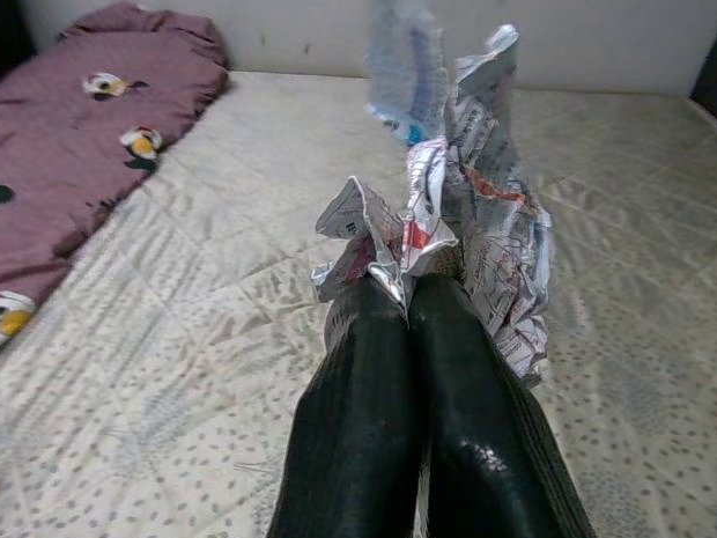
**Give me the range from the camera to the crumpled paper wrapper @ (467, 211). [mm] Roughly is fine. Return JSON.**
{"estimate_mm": 115}

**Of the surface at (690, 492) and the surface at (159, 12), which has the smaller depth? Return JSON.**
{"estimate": "surface at (690, 492)"}

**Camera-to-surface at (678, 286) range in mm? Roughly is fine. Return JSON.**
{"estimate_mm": 666}

